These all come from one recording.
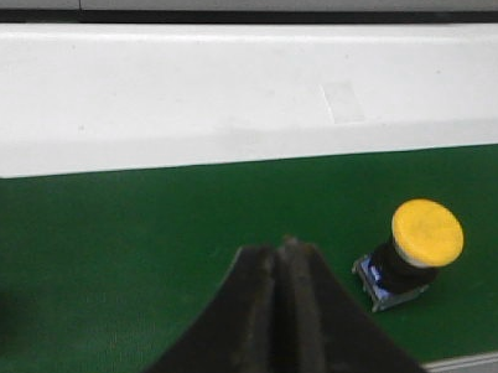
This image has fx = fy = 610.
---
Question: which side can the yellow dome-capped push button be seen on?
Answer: Right

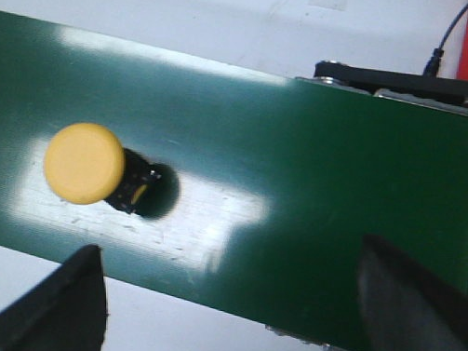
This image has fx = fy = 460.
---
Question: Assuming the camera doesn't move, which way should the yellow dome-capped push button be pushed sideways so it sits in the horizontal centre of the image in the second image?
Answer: Right

